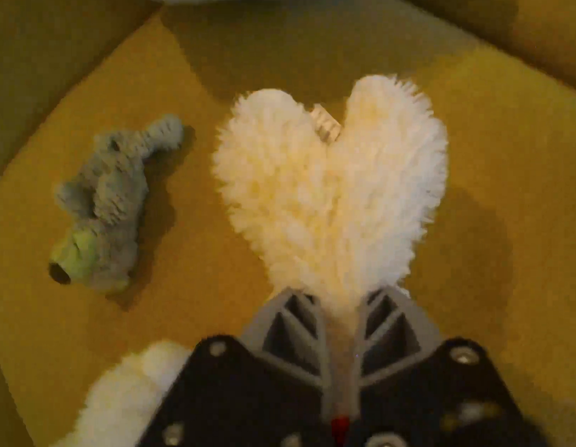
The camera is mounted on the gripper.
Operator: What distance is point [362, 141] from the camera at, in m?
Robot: Estimated at 0.119m.
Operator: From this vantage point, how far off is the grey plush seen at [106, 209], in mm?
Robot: About 245mm from the camera.
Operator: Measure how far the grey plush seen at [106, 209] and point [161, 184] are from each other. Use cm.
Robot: 5.4cm or so.
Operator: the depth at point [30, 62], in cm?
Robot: I'd estimate 38.6cm.
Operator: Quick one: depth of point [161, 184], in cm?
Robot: I'd estimate 28.9cm.
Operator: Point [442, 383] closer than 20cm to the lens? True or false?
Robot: true
